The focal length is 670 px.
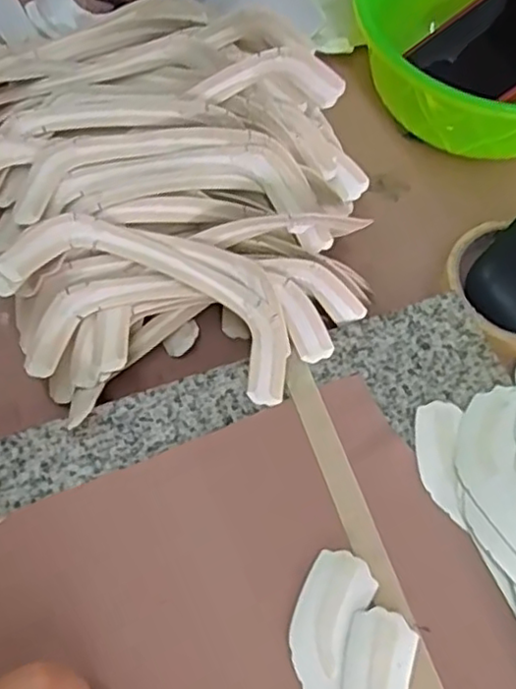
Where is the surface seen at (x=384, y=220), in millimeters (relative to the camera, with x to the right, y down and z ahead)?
(83, -80, 434)

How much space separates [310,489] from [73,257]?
17.2cm

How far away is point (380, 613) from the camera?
0.967 feet

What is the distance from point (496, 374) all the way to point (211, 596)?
0.618 ft

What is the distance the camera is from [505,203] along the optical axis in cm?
43.3

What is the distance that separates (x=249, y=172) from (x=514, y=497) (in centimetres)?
21.0

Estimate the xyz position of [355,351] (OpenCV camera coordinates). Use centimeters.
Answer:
(5.3, 0.4, 36.1)

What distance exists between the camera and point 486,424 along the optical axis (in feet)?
1.10

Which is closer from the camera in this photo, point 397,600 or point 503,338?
point 397,600

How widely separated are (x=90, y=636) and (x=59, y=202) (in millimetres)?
211

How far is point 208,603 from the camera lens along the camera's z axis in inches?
11.73

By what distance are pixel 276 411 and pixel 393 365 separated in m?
0.07

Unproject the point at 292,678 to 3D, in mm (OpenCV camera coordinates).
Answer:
(15, 144, 285)

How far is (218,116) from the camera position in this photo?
0.36 metres

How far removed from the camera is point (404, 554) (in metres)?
0.31

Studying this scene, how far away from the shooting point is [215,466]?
32.5 cm

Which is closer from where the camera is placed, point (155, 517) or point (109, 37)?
point (155, 517)

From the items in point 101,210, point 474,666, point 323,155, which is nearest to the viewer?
point 474,666

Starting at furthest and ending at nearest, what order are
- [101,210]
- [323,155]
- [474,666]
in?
[323,155] → [101,210] → [474,666]

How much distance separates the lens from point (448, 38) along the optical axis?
0.53 meters

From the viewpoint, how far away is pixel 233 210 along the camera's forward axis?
1.165ft

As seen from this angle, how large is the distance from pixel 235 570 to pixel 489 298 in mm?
215

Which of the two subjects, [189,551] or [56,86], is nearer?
[189,551]
